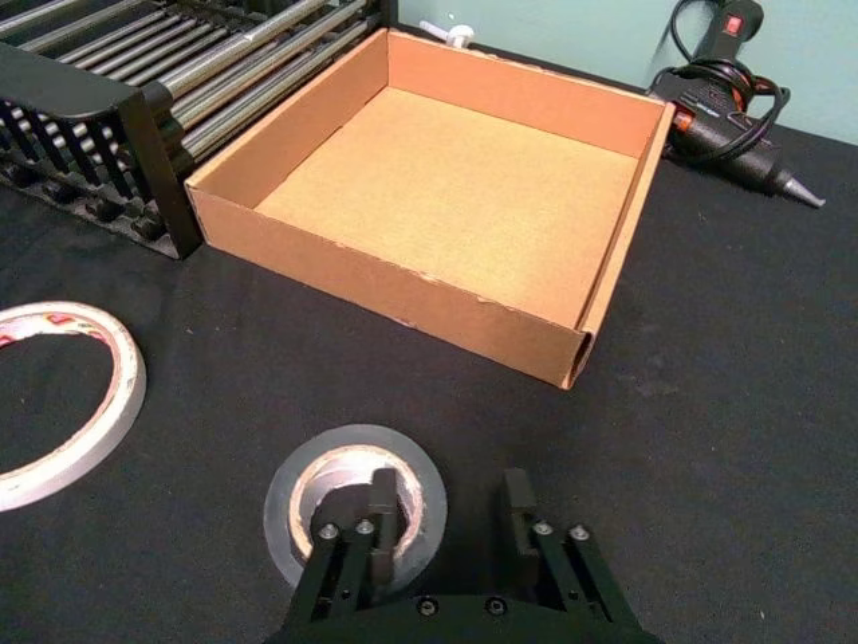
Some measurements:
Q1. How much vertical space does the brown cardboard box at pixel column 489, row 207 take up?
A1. 3.7 cm

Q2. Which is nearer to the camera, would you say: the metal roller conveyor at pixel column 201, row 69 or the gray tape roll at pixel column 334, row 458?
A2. The gray tape roll

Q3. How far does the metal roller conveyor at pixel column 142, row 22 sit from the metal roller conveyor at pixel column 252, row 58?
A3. 22.1 cm

